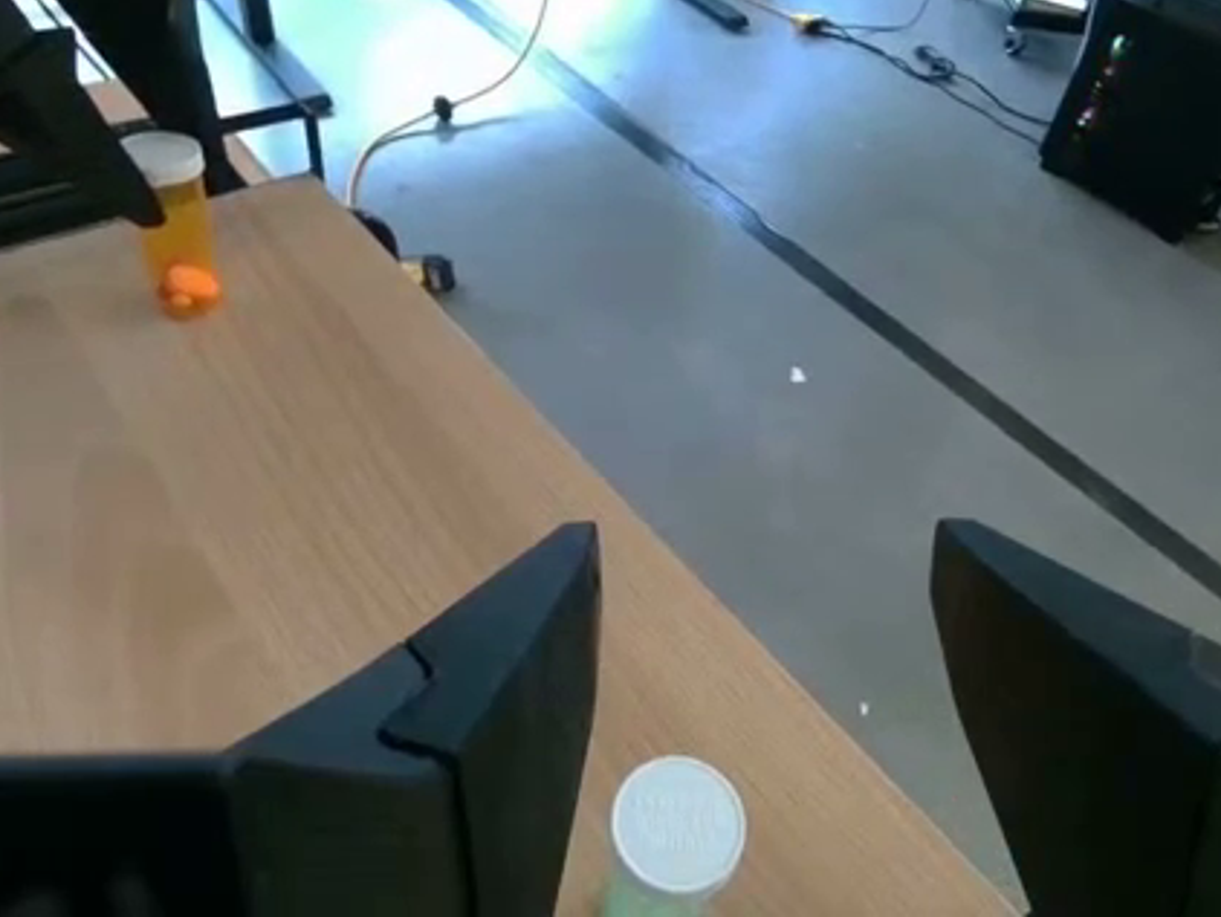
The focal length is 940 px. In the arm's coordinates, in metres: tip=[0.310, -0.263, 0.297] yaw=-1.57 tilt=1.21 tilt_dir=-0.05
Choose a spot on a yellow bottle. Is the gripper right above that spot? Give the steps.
Yellow bottle: at (169, 154)
Going straight down, the gripper lands at: (676, 883)
Offset right in the image ~ -0.176 m
Offset up in the image ~ 0.216 m
Image right, in the arm's axes = (cos(yaw), sin(yaw)) = (cos(-1.57), sin(-1.57)) = (0.001, -1.000)
Image up, in the arm's axes = (-sin(yaw), cos(yaw)) = (1.000, 0.001)
Move = offset right * image right + offset up * image up = -0.176 * (0.001, -1.000) + 0.216 * (1.000, 0.001) = (0.216, 0.176) m
Target = tip + move = (0.310, -0.263) + (0.216, 0.176) = (0.526, -0.087) m
Length of the move = sqrt(0.216**2 + 0.176**2) = 0.279 m
Lined up (within 0.02 m)? 0.279 >= 0.02, so no
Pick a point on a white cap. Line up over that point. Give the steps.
White cap: at (678, 814)
Going straight down, the gripper lands at: (676, 883)
Offset right in the image ~ 0.000 m
Offset up in the image ~ 0.012 m
Image right, in the arm's axes = (cos(yaw), sin(yaw)) = (cos(-1.57), sin(-1.57)) = (0.001, -1.000)
Image up, in the arm's axes = (-sin(yaw), cos(yaw)) = (1.000, 0.001)
Move = offset right * image right + offset up * image up = 0.000 * (0.001, -1.000) + 0.012 * (1.000, 0.001) = (0.012, 0.000) m
Target = tip + move = (0.310, -0.263) + (0.012, 0.000) = (0.322, -0.263) m
Length of the move = sqrt(0.012**2 + 0.000**2) = 0.012 m
Lined up before moving (within 0.02 m)? 0.012 < 0.02, so yes
